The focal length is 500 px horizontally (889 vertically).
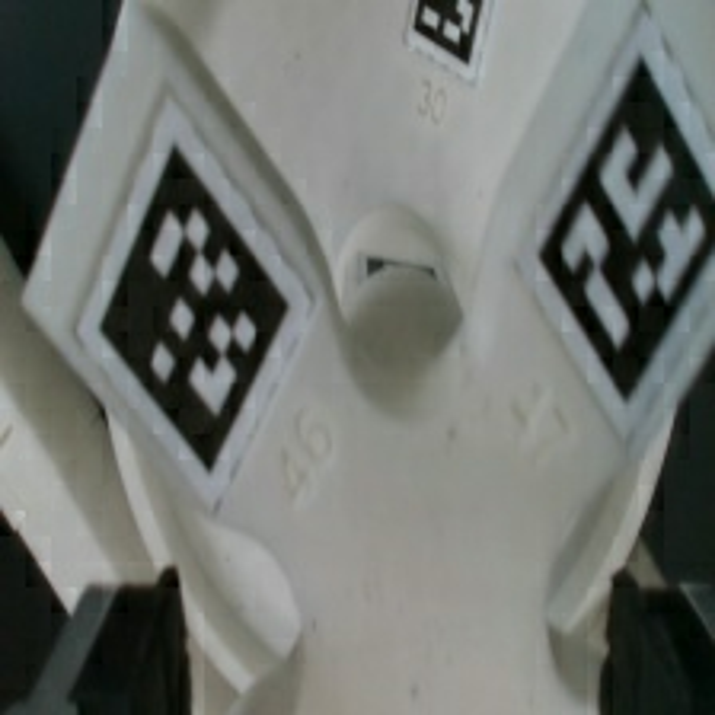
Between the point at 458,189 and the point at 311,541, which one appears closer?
the point at 311,541

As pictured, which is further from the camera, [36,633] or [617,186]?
[36,633]

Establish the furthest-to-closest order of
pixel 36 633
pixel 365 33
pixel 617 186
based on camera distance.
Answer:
pixel 36 633 > pixel 365 33 > pixel 617 186

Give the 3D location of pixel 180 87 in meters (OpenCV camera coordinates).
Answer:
(-0.025, -0.020, 0.069)

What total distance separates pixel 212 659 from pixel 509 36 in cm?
16.7

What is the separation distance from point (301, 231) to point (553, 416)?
0.04 metres

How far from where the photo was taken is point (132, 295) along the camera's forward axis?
2.89 inches

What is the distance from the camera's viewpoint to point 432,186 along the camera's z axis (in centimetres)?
17.8

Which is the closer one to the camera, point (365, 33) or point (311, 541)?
point (311, 541)

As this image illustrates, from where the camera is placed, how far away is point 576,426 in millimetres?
76

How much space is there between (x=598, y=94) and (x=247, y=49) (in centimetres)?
12.9

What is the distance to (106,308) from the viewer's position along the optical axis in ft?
0.24

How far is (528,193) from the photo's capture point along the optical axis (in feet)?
0.23

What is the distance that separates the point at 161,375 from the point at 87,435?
13.6 centimetres

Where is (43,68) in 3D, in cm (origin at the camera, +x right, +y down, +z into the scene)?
(-11.0, -5.5, 17.4)

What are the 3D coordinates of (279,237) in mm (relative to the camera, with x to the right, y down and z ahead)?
(-12, -9, 73)

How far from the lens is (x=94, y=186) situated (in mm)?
71

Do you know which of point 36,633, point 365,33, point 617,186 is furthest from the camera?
point 36,633

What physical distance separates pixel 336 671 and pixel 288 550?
0.048 feet

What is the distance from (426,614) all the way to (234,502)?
32 mm

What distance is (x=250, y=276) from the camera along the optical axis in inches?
2.87

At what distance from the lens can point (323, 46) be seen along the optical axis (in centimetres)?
16.9

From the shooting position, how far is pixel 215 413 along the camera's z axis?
0.08m
